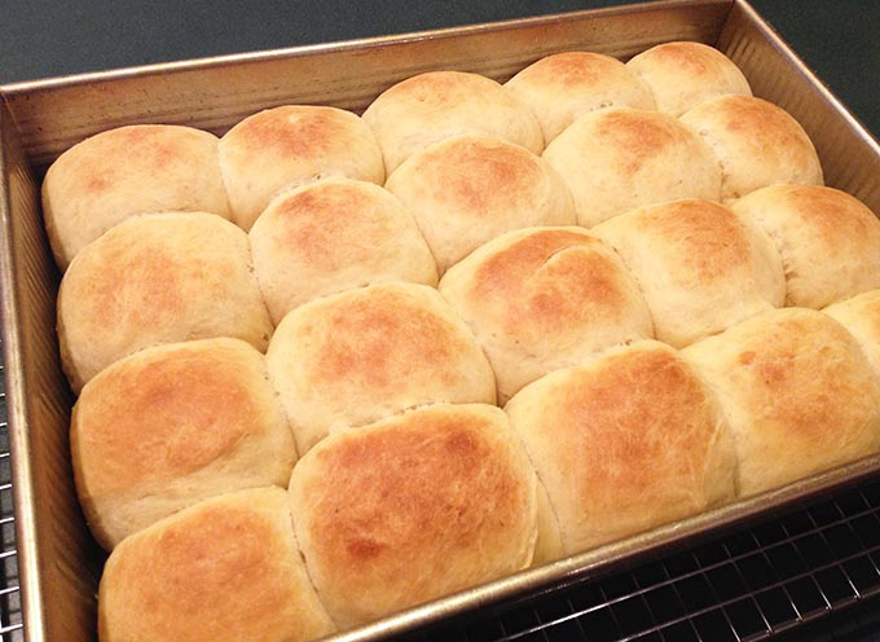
Depth of the dinner roll near [414, 510] from the viewer? Answer: Approx. 0.244 m.
Which of these is closer to the viewer: the spot at [676, 189] or the spot at [435, 501]? Answer: The spot at [435, 501].
which one is more distant the spot at [93, 184] or the spot at [396, 469] Answer: The spot at [93, 184].
From the dinner roll near [414, 510], how far is the spot at [676, 189]? Answer: Approx. 0.153 m.
Estimate how far the spot at [435, 501] lies from the spot at [93, 184] in the physical scene. Answer: Approx. 0.152 m.
